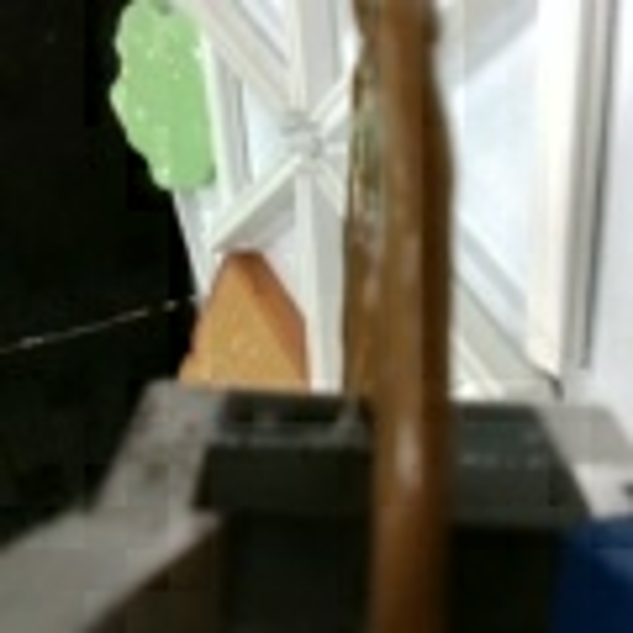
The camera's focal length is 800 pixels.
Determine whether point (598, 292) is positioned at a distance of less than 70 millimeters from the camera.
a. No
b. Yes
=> a. No
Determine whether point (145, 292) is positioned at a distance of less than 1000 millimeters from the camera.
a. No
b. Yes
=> b. Yes
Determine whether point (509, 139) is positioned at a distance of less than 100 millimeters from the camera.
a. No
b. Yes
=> a. No
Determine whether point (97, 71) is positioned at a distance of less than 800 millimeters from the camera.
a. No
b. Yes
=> b. Yes
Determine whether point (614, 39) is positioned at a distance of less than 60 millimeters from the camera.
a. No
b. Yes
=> a. No
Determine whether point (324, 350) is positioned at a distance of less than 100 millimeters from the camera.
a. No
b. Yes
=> a. No
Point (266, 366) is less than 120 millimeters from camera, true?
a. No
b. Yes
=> a. No
